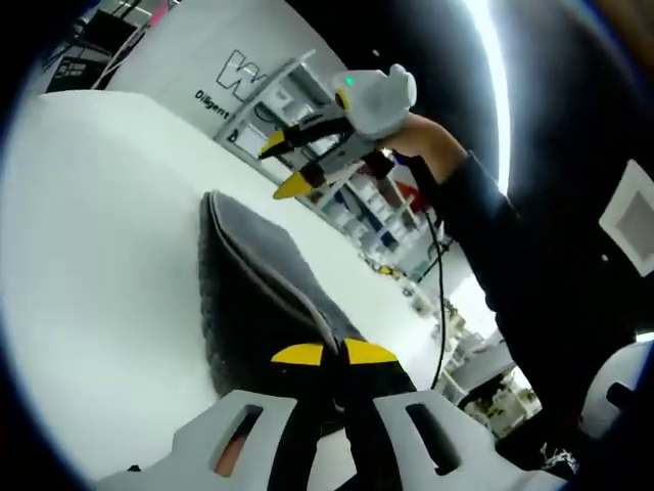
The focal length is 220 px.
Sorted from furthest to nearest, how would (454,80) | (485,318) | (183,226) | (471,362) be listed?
(485,318), (454,80), (471,362), (183,226)

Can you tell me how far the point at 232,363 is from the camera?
0.12 m

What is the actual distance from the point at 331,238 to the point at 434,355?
68.1cm

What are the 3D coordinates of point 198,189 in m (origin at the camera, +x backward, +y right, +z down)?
(-0.312, -0.224, -0.094)

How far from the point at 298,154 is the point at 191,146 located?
2.60 metres

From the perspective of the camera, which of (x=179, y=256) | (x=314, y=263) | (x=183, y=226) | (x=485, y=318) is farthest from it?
(x=485, y=318)

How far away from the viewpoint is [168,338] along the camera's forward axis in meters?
0.10

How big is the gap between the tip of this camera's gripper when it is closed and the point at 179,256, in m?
0.15

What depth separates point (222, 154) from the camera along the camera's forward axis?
0.74m

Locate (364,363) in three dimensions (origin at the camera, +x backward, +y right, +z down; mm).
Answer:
(-82, 14, 51)

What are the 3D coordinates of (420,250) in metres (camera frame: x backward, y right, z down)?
(-5.446, 2.397, 0.126)

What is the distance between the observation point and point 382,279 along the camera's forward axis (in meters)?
1.11

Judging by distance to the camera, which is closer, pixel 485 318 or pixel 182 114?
pixel 182 114

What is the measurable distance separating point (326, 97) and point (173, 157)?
91.29 inches

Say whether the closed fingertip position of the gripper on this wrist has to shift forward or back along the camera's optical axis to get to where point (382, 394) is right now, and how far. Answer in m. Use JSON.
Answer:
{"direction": "back", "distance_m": 0.063}

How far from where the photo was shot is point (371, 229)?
4.18 m

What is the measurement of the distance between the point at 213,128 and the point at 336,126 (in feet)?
8.61

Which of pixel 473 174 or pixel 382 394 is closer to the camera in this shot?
pixel 382 394

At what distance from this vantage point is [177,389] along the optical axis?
0.242 ft

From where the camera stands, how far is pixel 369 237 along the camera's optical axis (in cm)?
404.0

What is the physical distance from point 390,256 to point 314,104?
3599 mm

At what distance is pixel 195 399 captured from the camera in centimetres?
7.8

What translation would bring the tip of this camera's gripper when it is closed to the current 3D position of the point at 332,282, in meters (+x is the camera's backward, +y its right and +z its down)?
(-0.327, 0.007, 0.028)

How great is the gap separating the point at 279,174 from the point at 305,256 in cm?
233.6

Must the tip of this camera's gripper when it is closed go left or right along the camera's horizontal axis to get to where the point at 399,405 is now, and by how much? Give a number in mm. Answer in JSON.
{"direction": "right", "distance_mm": 25}

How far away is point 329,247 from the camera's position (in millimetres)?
781

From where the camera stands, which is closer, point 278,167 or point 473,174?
point 473,174
